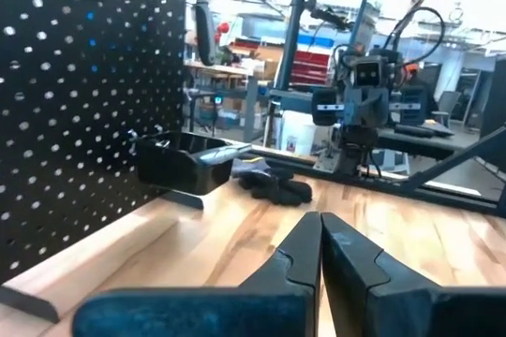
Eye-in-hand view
### Judging by the image, how wide do you think the small black bin at pixel column 183, row 158 is? [meters]
Looks like 0.118 metres.

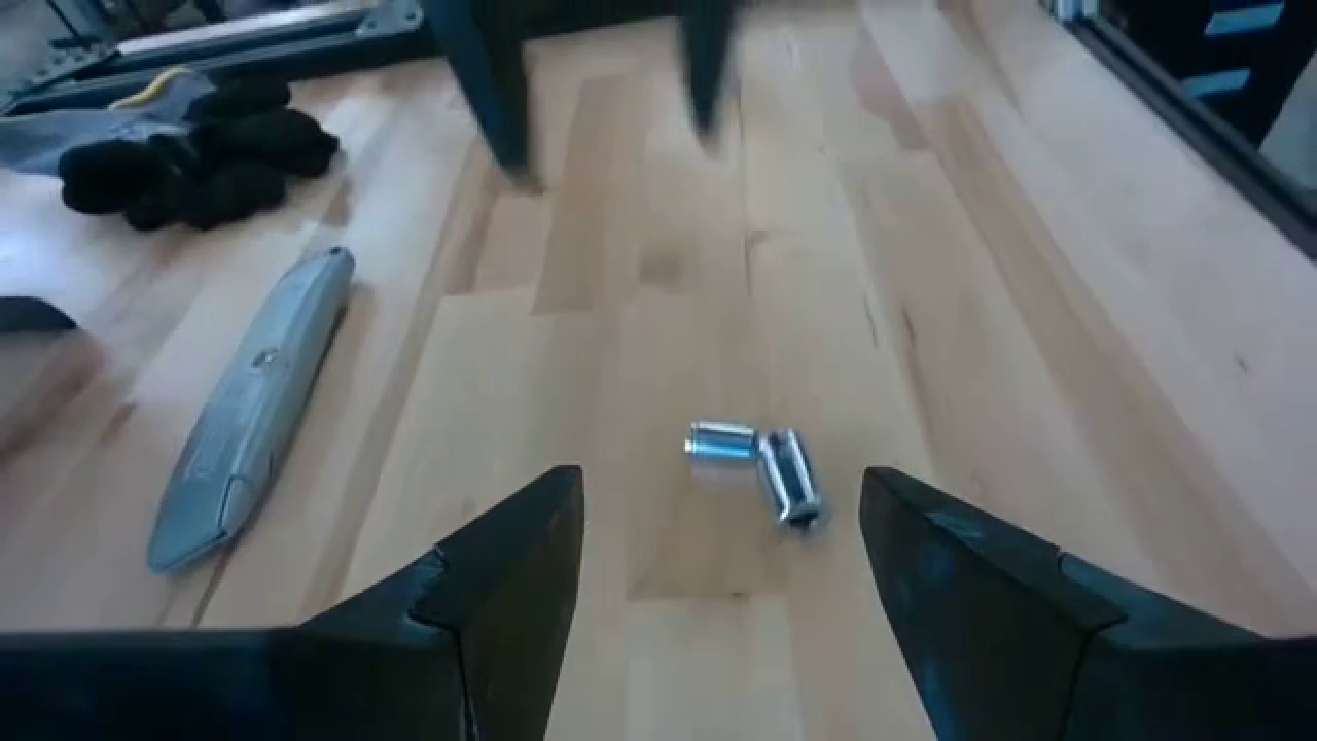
### Judging by the image, how wide do you think the grey utility knife at pixel column 235, row 449 is? [meters]
Looks like 0.032 metres.

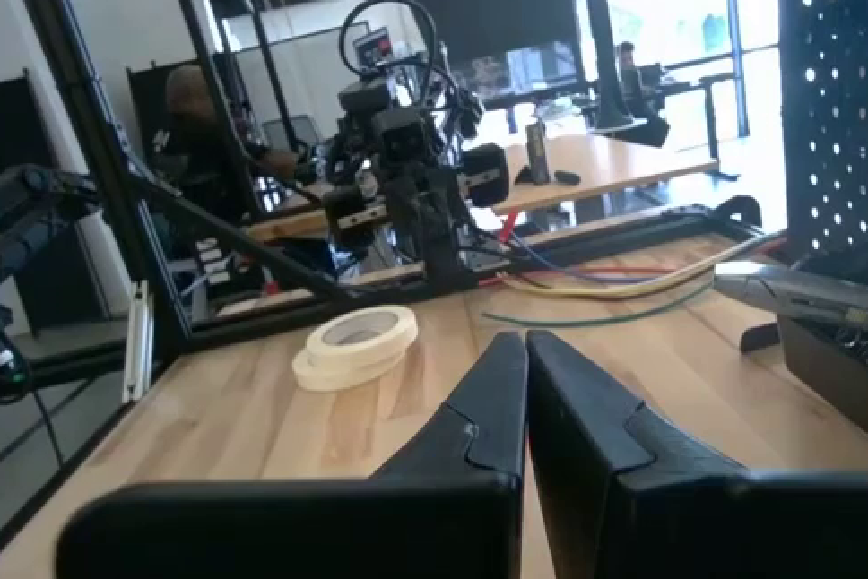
### Judging by the image, how wide do you think the tape roll at pixel column 355, row 346 is? [meters]
Looks like 0.132 metres.

